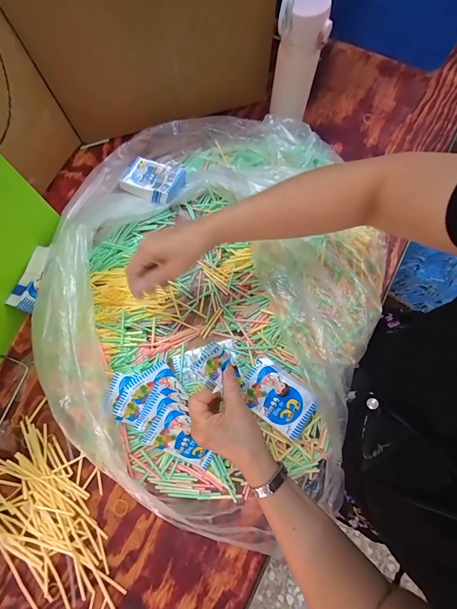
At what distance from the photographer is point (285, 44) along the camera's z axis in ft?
1.622

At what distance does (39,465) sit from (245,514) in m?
0.321

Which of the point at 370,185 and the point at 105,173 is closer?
the point at 370,185

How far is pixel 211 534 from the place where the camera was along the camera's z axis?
358mm

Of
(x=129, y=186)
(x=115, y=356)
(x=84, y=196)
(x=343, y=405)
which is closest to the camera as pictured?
(x=343, y=405)

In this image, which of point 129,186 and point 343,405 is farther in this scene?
point 129,186

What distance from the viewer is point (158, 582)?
41.5 cm

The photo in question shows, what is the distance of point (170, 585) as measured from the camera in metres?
0.412

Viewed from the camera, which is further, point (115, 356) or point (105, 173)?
point (105, 173)

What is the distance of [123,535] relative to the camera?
428 mm

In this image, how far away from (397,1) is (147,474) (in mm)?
981

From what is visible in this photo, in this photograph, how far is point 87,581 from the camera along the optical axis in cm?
40.7

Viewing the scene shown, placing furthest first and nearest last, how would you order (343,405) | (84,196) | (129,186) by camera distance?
(129,186) → (84,196) → (343,405)

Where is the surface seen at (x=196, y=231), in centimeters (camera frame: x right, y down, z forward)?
(-3.8, -8.4, 35.3)

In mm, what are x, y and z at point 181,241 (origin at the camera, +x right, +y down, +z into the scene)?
(-57, -74, 359)

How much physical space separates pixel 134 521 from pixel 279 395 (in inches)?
11.36

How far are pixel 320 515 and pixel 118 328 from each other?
0.369m

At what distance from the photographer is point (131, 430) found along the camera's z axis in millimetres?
438

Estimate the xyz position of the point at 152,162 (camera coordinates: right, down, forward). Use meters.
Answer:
(-0.145, -0.266, 0.580)

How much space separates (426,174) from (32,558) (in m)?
0.696

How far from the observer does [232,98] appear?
634 millimetres

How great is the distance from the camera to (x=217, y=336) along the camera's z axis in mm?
498

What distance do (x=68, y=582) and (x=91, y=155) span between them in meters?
0.738
